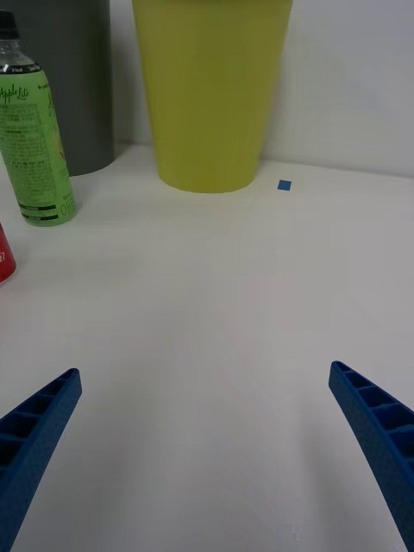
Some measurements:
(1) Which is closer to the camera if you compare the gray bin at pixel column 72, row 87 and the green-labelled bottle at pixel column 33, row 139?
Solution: The green-labelled bottle
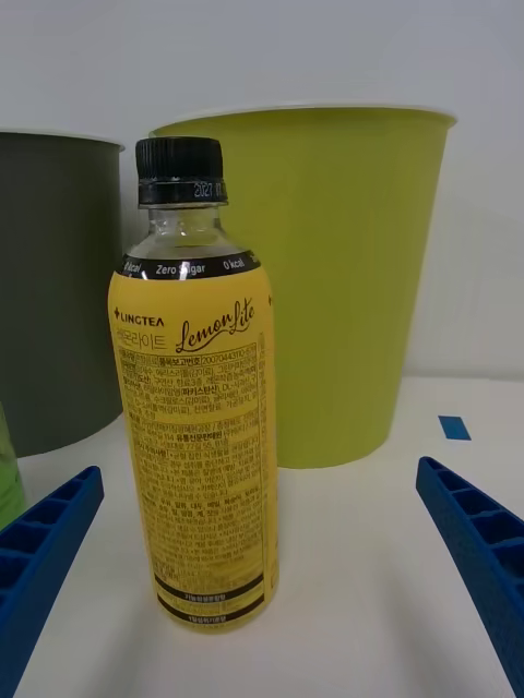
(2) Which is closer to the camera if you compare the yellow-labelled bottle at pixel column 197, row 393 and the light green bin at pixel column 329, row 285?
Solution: The yellow-labelled bottle
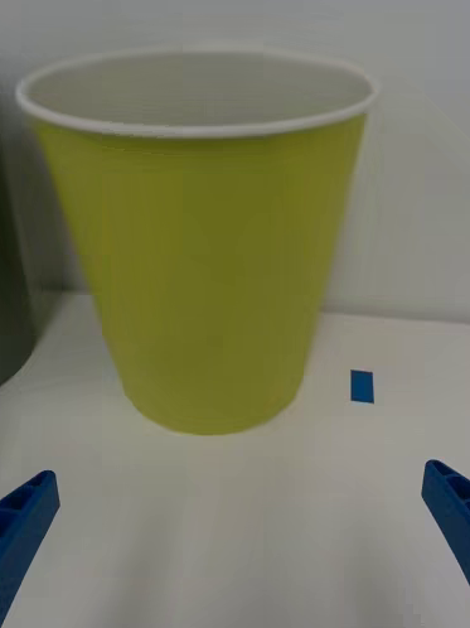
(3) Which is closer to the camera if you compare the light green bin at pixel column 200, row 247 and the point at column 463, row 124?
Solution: The light green bin at pixel column 200, row 247
